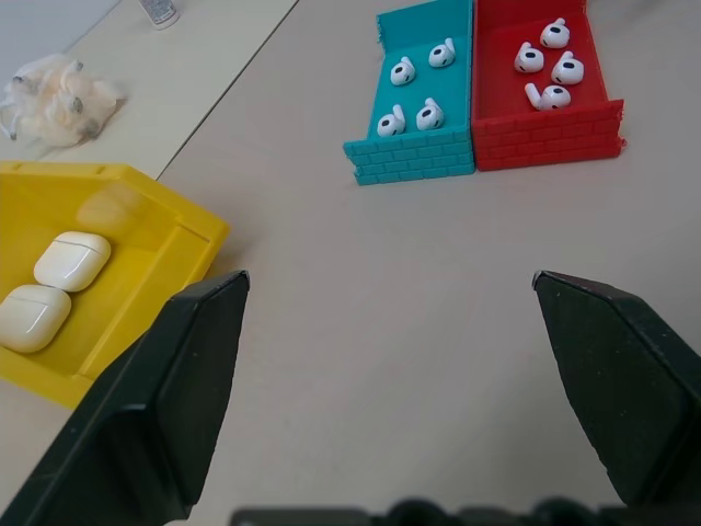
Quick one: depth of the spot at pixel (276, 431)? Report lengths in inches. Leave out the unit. 7.6
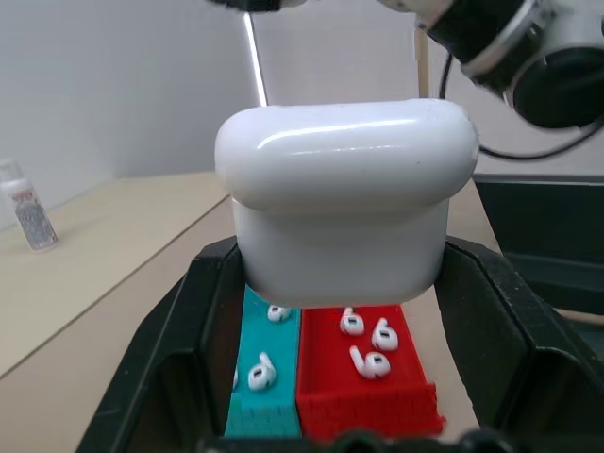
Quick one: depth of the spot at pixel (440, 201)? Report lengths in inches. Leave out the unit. 3.0
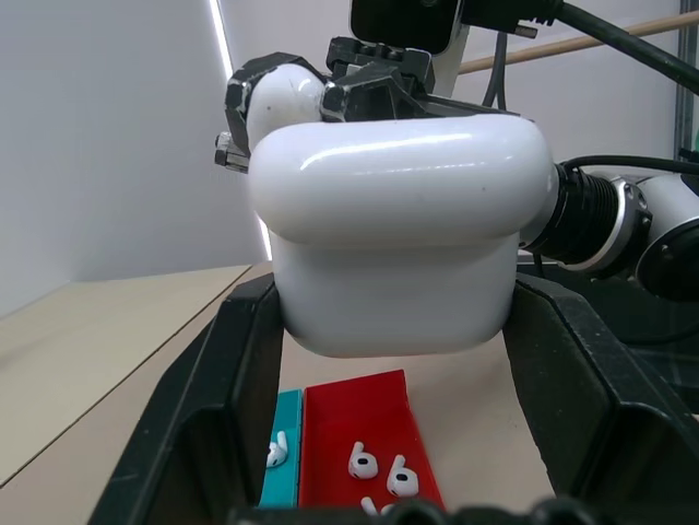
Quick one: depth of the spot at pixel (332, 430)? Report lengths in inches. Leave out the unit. 11.4
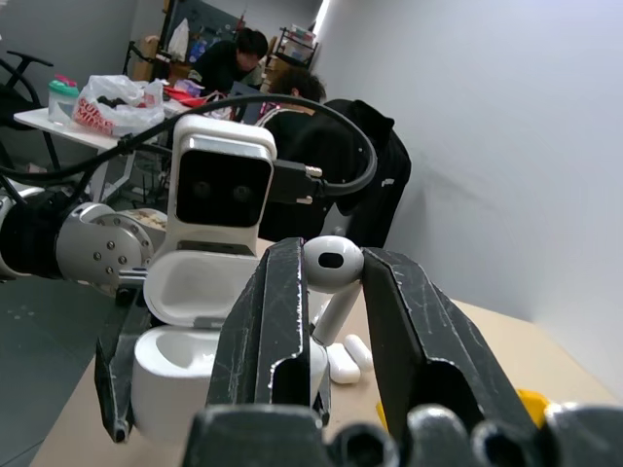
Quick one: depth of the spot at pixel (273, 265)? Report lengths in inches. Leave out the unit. 3.1
